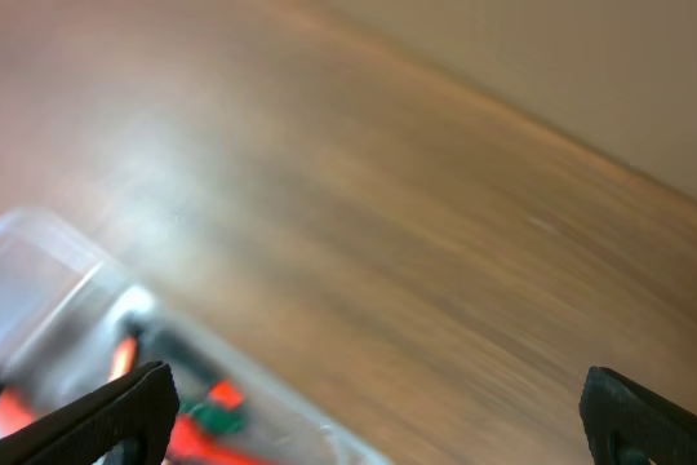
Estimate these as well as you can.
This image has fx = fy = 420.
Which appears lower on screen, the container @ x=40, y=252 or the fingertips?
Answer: The fingertips.
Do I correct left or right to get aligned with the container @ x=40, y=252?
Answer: Left.
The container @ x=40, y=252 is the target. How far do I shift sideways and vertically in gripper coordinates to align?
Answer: 12.0 inches left / 4.0 inches down.
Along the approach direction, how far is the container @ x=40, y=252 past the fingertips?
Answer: 10.1 inches.
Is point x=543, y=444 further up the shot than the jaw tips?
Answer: No.
